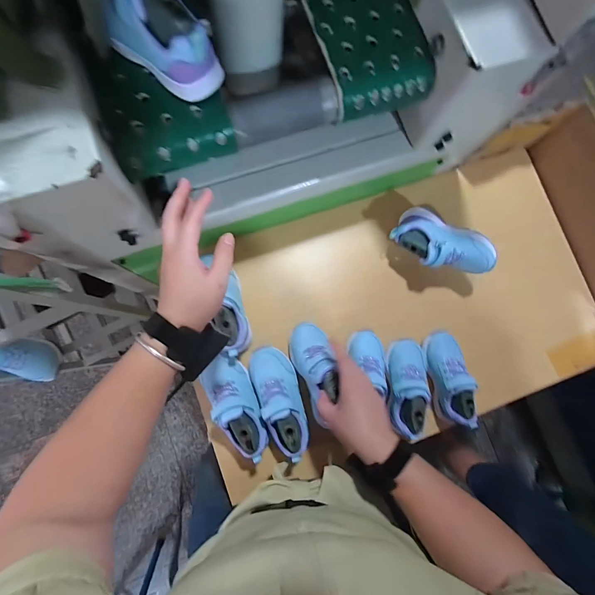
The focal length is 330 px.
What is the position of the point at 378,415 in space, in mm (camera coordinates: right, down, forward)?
(112, 163, 450)

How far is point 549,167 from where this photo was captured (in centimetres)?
69.7

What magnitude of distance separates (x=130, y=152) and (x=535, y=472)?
177.0 cm

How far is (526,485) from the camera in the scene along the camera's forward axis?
134.7 cm

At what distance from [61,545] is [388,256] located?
61.1 cm

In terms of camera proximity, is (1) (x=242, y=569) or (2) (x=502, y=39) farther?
(2) (x=502, y=39)

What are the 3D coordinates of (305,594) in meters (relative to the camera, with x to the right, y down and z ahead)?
(0.006, 0.213, 0.233)

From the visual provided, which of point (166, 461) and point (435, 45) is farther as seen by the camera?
point (166, 461)

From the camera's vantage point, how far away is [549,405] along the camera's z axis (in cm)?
124.0

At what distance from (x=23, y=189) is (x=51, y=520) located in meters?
0.300

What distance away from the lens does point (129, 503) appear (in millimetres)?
1223

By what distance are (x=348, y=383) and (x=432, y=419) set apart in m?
0.258

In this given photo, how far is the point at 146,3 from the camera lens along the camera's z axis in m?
0.319

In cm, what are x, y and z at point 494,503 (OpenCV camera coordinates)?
(49.6, 51.8, 81.8)

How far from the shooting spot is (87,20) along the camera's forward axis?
324 mm

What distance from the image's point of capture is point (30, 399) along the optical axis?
127.5 centimetres

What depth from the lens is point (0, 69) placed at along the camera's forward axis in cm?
31.6

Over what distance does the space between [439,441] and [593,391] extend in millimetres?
505

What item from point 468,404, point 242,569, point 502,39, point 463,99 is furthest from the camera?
point 468,404

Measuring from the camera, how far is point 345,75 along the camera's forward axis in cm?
41.1

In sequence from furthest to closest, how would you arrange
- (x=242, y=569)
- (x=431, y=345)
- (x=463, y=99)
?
1. (x=431, y=345)
2. (x=463, y=99)
3. (x=242, y=569)

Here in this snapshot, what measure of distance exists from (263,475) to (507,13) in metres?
0.736

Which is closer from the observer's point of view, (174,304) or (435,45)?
(174,304)
